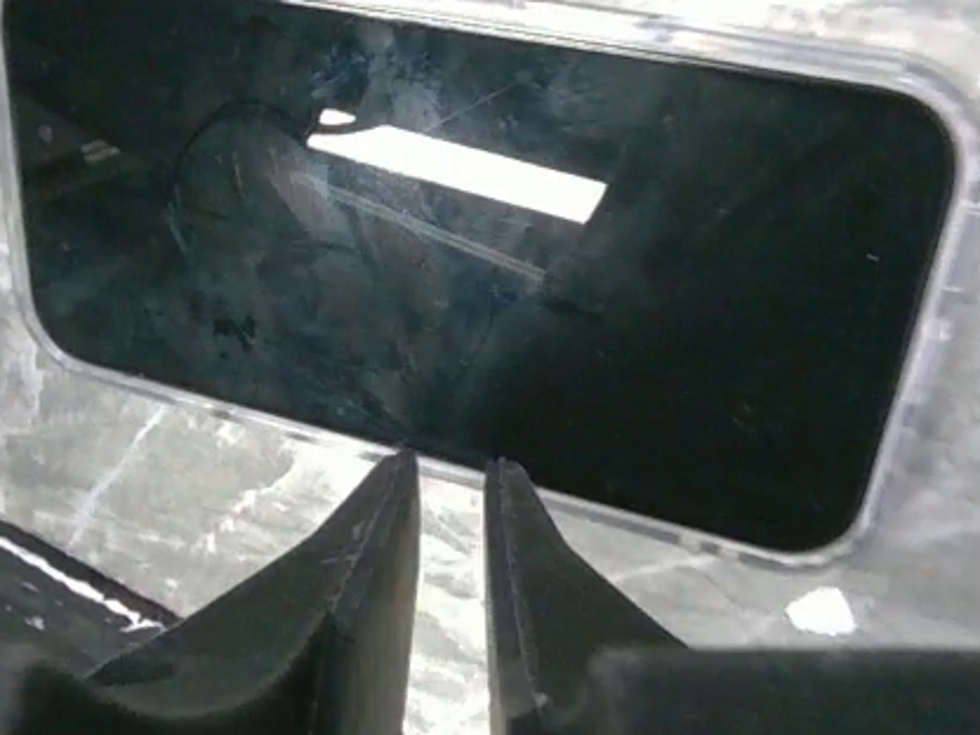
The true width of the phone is 0.074 metres.
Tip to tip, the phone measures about 0.148 metres.
